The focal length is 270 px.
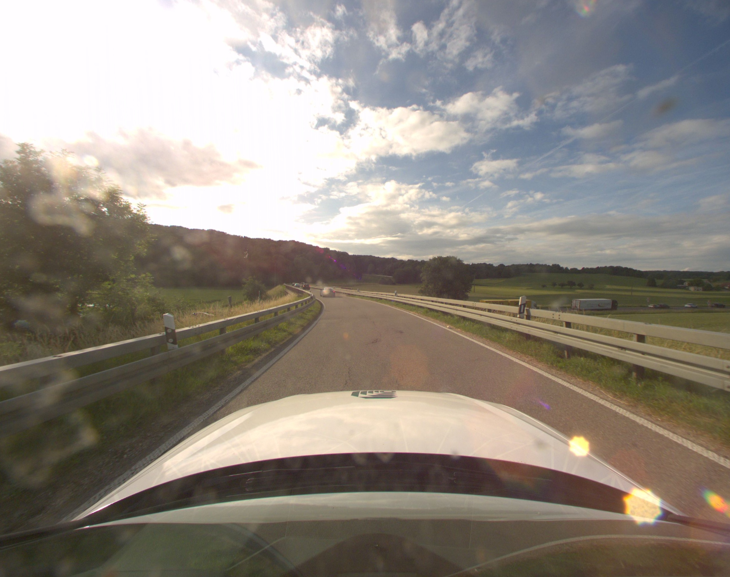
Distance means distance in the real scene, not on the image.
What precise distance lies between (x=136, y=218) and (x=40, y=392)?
9654 mm

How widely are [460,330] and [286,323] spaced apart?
21.9 feet

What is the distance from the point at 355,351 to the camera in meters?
6.78

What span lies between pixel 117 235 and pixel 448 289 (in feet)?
159

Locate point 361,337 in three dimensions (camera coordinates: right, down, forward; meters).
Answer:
(-0.28, 1.55, 8.46)

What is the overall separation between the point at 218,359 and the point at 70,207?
800 centimetres

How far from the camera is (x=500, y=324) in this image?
7371 mm

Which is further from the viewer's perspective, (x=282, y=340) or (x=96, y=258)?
(x=96, y=258)

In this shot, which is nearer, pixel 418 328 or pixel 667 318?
pixel 418 328

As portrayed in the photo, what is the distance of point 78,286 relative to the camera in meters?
9.21

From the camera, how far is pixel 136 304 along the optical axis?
1111 cm

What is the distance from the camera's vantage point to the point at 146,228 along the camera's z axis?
1070cm

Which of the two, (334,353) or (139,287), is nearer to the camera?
(334,353)

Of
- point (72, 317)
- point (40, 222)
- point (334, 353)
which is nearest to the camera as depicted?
point (334, 353)

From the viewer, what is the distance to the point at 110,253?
31.5 feet

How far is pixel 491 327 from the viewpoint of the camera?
27.8 feet

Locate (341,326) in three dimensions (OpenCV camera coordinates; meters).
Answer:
(-1.18, 1.59, 11.16)

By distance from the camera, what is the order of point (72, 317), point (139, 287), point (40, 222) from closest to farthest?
1. point (40, 222)
2. point (72, 317)
3. point (139, 287)

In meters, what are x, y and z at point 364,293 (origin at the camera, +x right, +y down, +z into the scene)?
(-0.80, 0.81, 36.23)

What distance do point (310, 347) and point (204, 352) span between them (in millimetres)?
2826

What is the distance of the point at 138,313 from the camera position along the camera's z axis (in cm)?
1096

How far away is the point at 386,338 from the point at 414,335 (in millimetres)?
925

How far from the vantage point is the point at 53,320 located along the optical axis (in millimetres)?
8842
